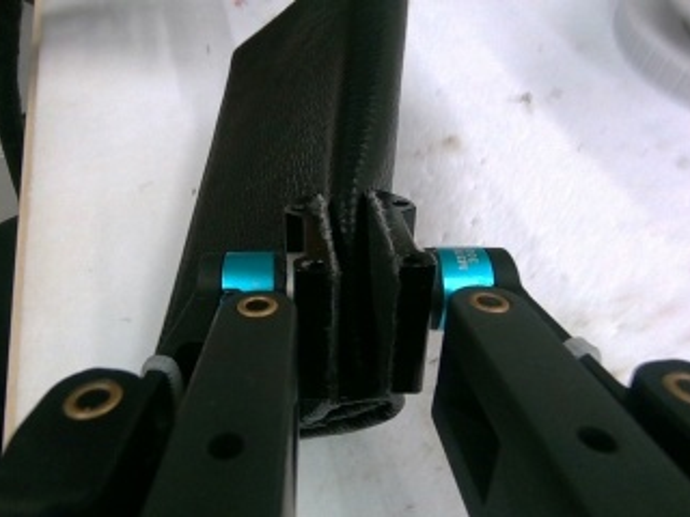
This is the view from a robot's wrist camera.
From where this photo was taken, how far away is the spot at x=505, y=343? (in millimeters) Estimated at 68 millimeters.
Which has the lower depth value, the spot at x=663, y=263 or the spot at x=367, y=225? The spot at x=367, y=225, I think.
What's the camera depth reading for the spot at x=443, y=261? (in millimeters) Estimated at 92 millimeters.
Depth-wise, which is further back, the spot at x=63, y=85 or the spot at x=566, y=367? The spot at x=63, y=85.
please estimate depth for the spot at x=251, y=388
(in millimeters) That's 58 millimeters.
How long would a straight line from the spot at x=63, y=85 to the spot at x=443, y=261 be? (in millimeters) Roughly 300 millimeters.
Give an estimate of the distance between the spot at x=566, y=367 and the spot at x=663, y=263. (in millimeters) About 156 millimeters, straight-line.
